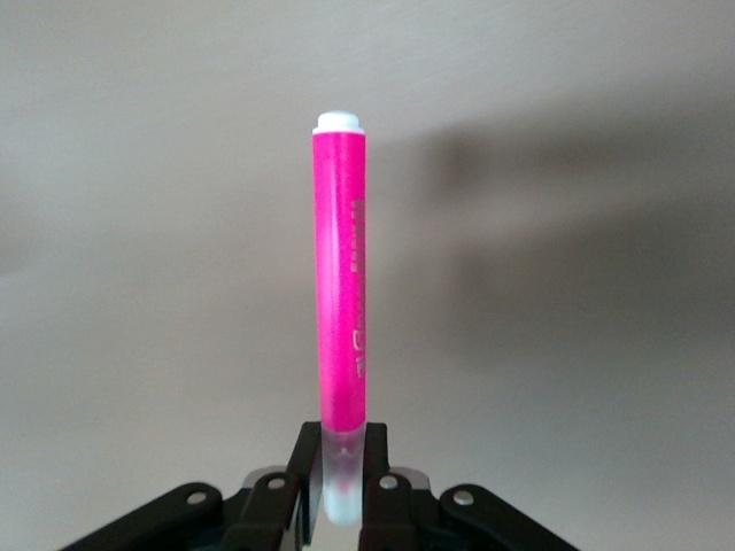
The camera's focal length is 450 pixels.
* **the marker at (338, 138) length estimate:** 0.132 metres
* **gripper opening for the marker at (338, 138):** 0.015 metres
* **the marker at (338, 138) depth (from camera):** 0.123 metres
